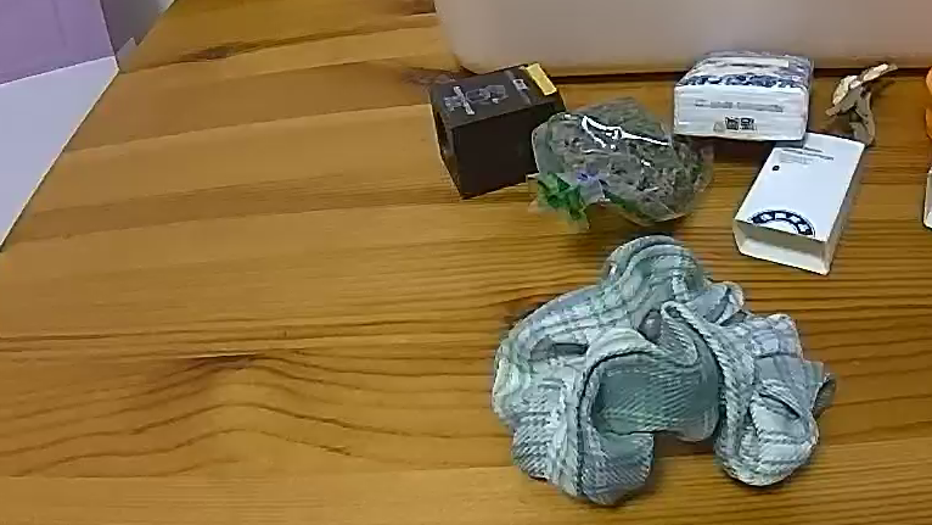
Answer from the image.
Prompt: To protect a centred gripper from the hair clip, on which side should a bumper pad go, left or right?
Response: Right.

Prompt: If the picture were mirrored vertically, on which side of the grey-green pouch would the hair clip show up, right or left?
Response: Right.

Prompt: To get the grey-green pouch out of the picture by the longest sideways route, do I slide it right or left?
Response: Left.

